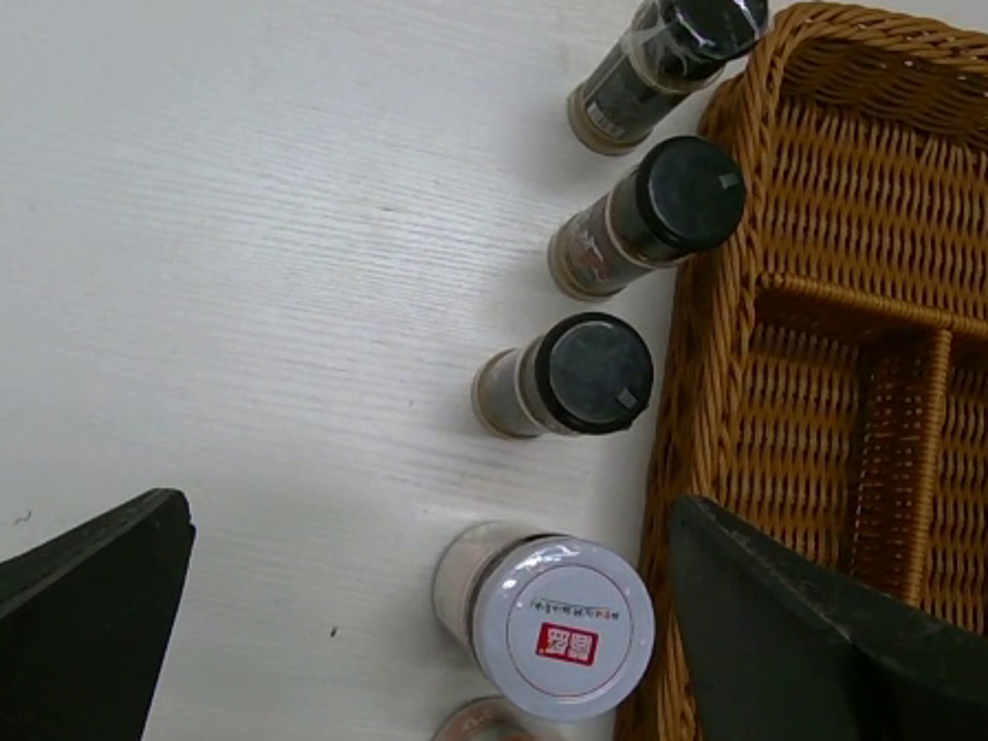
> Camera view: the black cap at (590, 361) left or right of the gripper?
right
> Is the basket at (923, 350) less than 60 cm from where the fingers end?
yes
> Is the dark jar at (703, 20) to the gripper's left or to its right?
right
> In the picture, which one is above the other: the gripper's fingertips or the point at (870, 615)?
the gripper's fingertips
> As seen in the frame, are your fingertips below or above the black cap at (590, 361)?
below
